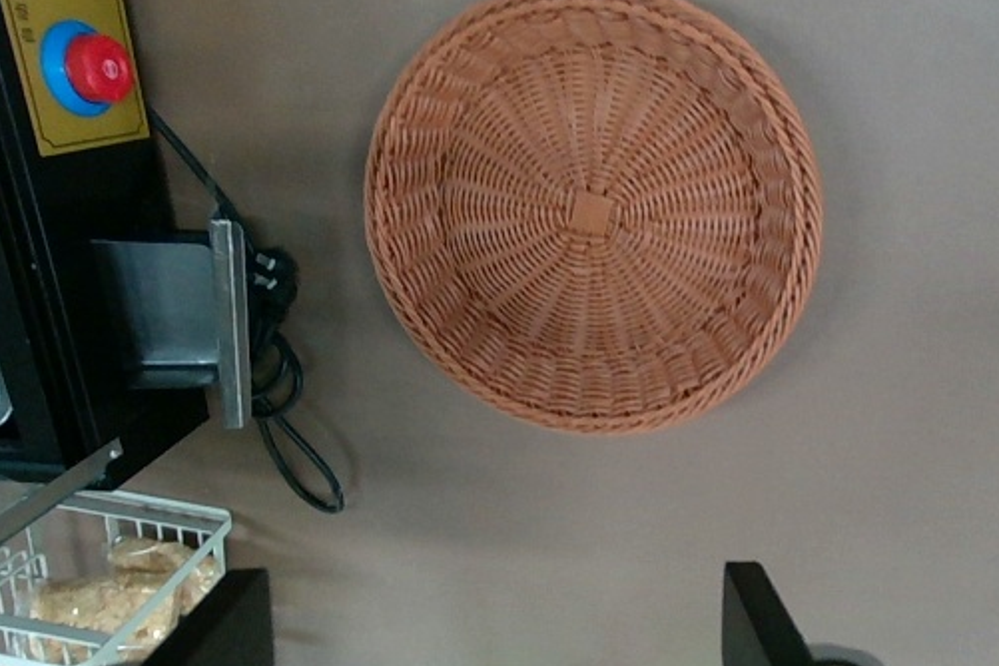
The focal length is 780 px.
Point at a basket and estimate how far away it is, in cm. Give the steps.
Location: (593, 188)
Edge pixels: (365, 205), (820, 205)
Size in the image = 820 - 365 = 455 px
True size: about 29.0 cm
Depth = focal length * true size / size in the image = 780 * 29.0 / 455 = 49.7 cm
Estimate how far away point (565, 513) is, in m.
0.631
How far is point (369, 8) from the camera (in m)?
0.517
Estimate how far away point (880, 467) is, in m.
0.578
